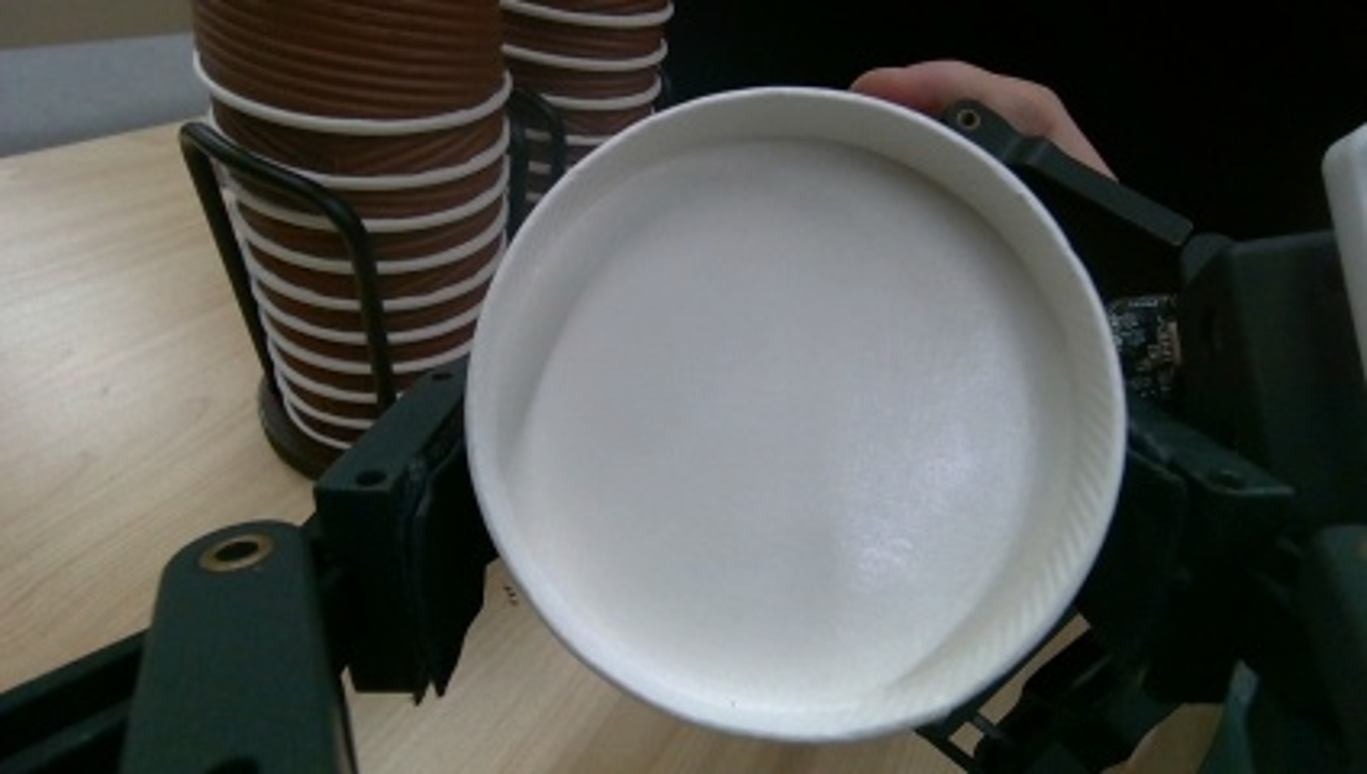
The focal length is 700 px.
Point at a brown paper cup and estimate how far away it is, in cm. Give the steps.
Position in the image: (797, 401)
Edges: (652, 704), (940, 127)
Apparent size = sqrt((940 - 652)^2 + (704 - 127)^2) = 645 px
Physical size ≈ 7.1 cm
Depth = focal length * physical size / apparent size = 700 * 7.1 / 645 = 7.7 cm
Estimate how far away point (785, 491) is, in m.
0.083
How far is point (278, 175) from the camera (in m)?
0.185
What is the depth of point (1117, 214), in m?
0.139
